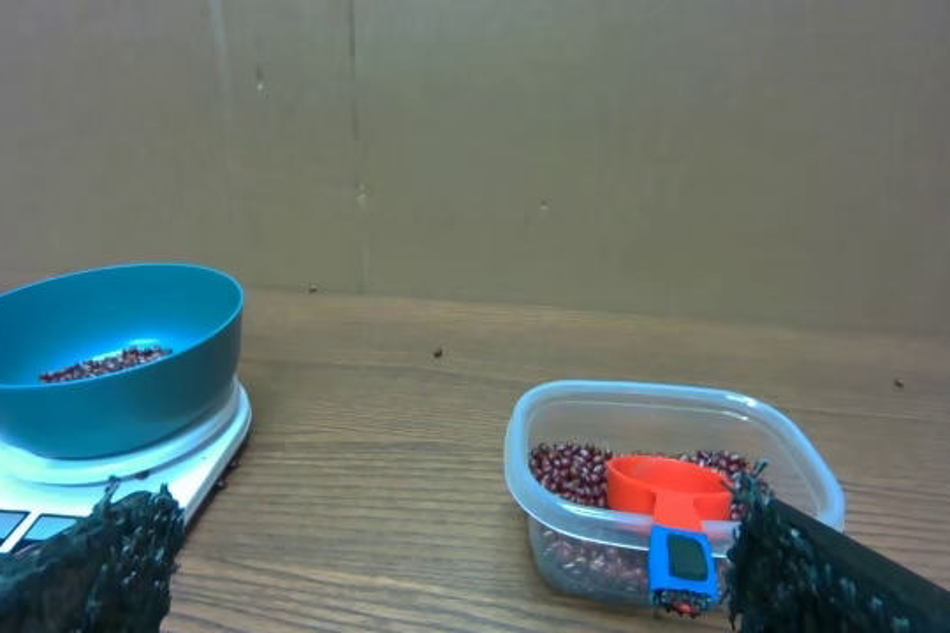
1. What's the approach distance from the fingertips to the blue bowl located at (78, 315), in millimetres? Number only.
297
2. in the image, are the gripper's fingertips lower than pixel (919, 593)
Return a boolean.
false
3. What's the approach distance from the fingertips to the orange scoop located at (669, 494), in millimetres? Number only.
135
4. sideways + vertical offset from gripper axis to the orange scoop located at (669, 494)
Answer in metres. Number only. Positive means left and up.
[-0.095, -0.116]
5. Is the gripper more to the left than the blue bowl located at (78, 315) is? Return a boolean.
false
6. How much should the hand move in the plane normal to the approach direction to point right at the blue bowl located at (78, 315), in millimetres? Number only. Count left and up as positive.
[280, -99]
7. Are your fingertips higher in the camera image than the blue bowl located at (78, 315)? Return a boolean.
false
